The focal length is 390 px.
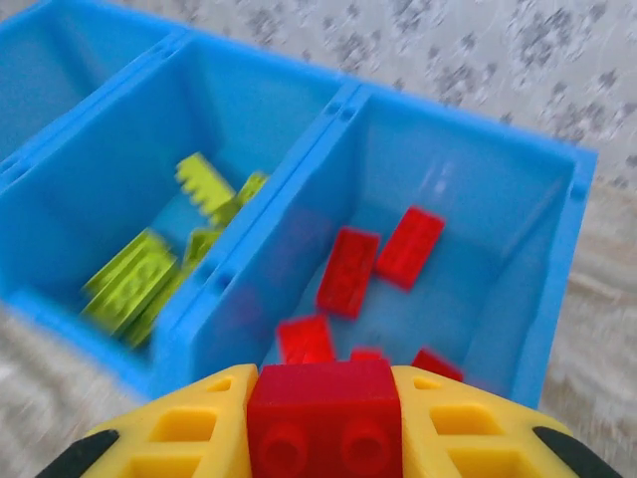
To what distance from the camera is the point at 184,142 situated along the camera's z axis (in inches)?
13.37

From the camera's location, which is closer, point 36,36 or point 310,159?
point 310,159

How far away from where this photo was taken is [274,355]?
0.28 meters

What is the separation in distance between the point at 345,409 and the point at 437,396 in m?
0.02

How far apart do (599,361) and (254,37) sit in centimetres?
47.5

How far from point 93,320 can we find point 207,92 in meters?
0.21

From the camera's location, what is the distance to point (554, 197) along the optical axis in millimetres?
233

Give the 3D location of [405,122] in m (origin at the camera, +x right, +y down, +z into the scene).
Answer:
(0.058, -0.079, 0.263)

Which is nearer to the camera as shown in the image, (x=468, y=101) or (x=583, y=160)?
(x=583, y=160)

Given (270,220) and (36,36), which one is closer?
(270,220)

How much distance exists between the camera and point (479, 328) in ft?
0.92

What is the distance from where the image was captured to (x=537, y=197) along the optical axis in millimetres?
251

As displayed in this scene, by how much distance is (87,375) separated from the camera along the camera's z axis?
0.908 feet

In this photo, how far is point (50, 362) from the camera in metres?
0.28

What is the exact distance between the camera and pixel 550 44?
1.028 feet

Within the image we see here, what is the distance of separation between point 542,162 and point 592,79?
5.85 inches

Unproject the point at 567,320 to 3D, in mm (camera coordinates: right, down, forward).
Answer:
(186, 61, 289)
